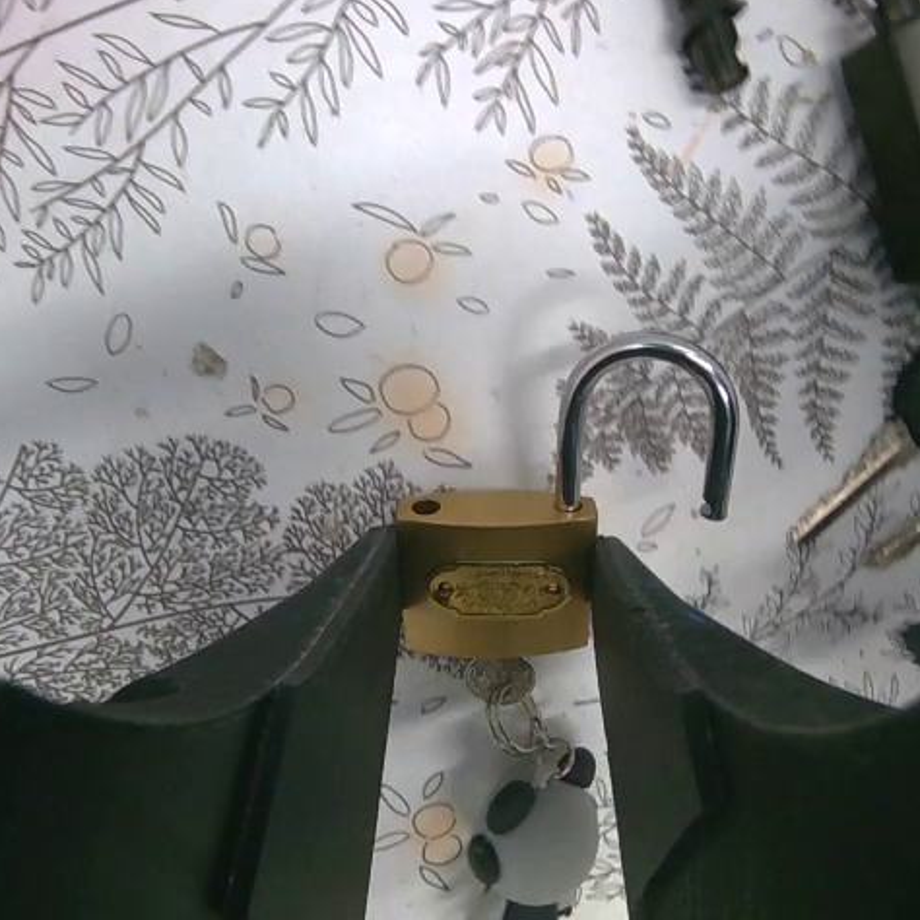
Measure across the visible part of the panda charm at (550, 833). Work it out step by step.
Physical size ≈ 2.5 cm
Edge pixels: (478, 833), (596, 833)
Size in the image = 596 - 478 = 118 px
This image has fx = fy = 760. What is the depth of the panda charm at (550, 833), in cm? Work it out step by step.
Depth = focal length × physical size / size in the image = 760 × 2.5 / 118 = 16.1 cm
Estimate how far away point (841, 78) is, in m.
0.15
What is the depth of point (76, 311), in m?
0.13
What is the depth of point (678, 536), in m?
0.17
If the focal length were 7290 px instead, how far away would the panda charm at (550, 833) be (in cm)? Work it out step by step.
Depth = focal length × physical size / size in the image = 7290 × 2.5 / 118 = 154.4 cm
